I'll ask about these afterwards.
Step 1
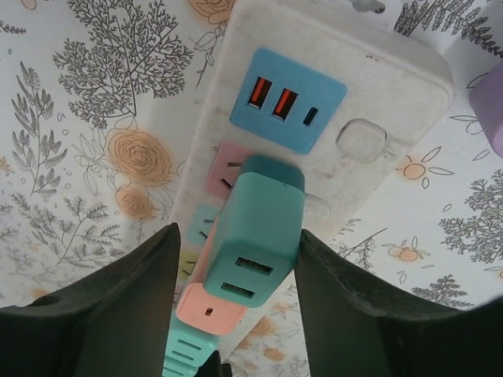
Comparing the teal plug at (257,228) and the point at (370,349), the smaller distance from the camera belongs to the point at (370,349).
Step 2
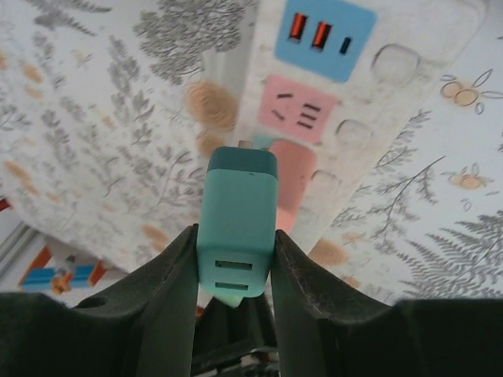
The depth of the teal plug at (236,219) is 0.127 meters.
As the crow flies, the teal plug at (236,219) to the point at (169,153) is 0.196 meters.
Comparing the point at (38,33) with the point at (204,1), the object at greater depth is the point at (38,33).
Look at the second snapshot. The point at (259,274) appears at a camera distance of 0.132 meters.
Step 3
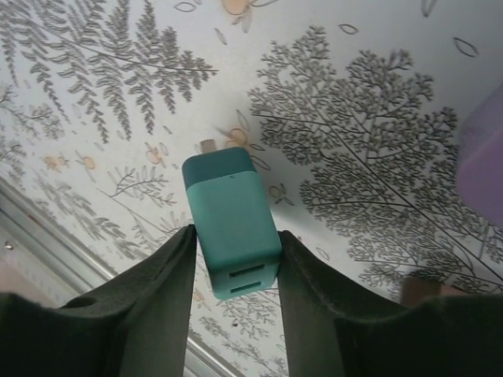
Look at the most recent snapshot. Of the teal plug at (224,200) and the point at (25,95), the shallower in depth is the teal plug at (224,200).
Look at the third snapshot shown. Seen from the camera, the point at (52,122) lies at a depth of 0.218 meters.
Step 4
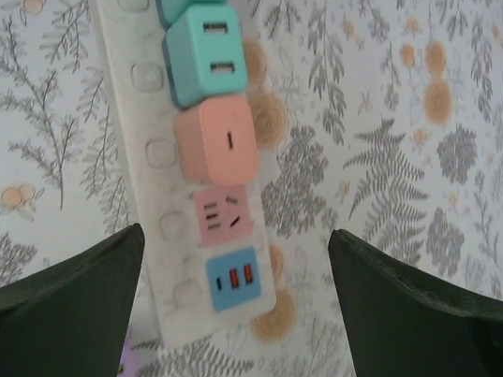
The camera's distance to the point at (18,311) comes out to 0.066 meters.
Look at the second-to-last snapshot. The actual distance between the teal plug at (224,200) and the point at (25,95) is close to 0.166 meters.
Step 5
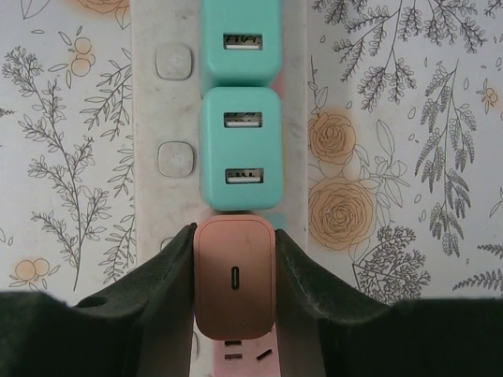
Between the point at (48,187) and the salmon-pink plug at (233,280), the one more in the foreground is the salmon-pink plug at (233,280).
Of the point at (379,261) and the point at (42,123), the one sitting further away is the point at (379,261).
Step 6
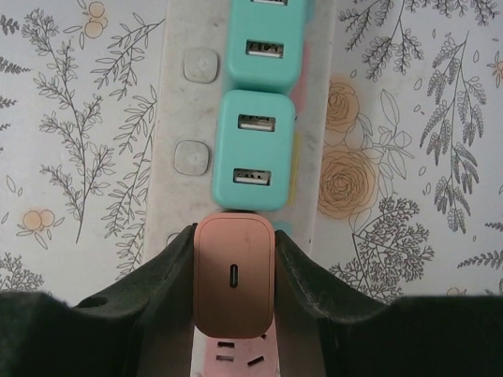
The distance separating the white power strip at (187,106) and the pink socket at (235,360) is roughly 0.115 meters.
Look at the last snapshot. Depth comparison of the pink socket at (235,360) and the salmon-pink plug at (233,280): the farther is the pink socket.
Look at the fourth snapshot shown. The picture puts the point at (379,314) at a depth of 0.097 meters.
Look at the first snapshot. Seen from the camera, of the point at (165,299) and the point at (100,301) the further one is the point at (165,299).
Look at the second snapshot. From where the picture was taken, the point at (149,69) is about 0.240 meters away.
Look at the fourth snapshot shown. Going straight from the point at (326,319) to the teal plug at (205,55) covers 0.235 meters.
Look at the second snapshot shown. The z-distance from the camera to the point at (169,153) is 0.308 meters.
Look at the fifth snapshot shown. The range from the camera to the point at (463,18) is 0.209 meters.
